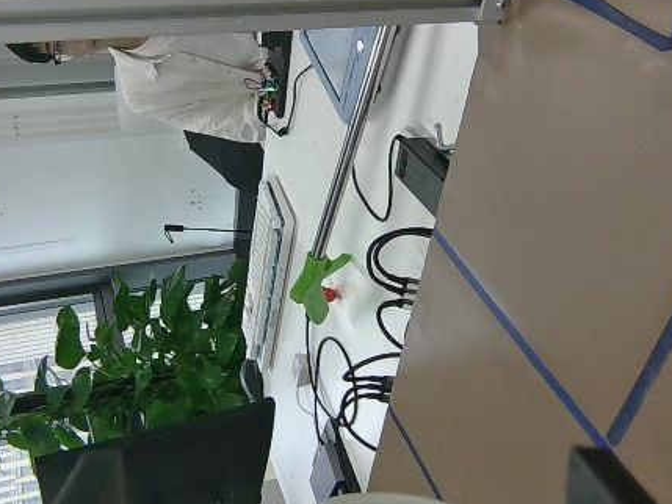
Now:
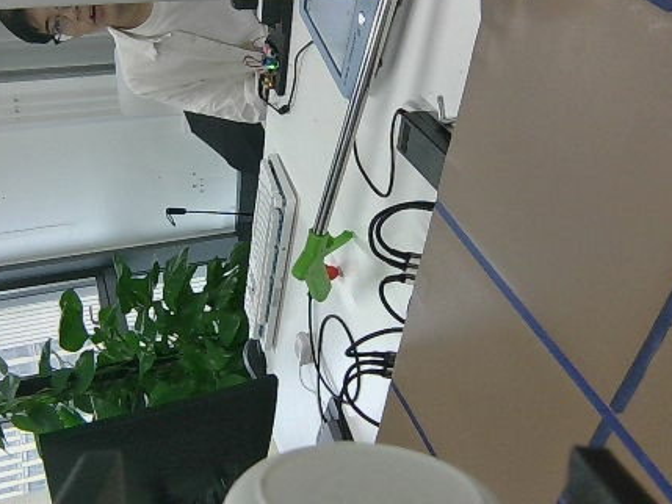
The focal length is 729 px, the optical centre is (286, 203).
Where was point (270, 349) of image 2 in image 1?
[267, 370]
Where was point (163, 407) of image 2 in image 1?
[160, 428]
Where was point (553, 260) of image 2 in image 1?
[550, 291]
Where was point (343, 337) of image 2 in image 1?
[341, 360]
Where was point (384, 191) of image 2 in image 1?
[382, 216]
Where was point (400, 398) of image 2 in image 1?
[398, 425]
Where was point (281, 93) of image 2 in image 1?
[280, 115]
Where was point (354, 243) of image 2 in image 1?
[352, 266]
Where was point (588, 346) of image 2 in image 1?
[584, 377]
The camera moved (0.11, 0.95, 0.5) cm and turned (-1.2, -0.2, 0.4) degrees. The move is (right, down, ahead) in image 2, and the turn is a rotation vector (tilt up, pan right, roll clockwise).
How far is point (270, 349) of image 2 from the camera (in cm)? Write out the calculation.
Same point in image 1: (267, 370)
Lens distortion: small
Without the rotation = (267, 370) rotated by (1.2, 0.2, -0.4) degrees = (271, 354)
Shift in y = 354 - 349 = 5 px, too small to triangulate
Depth by eye: about 152.1 cm
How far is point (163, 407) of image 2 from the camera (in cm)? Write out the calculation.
Same point in image 1: (160, 428)
Lens distortion: small
Without the rotation = (160, 428) rotated by (1.2, 0.2, -0.4) degrees = (165, 412)
Shift in y = 412 - 407 = 5 px, too small to triangulate
Depth by eye: about 93.6 cm
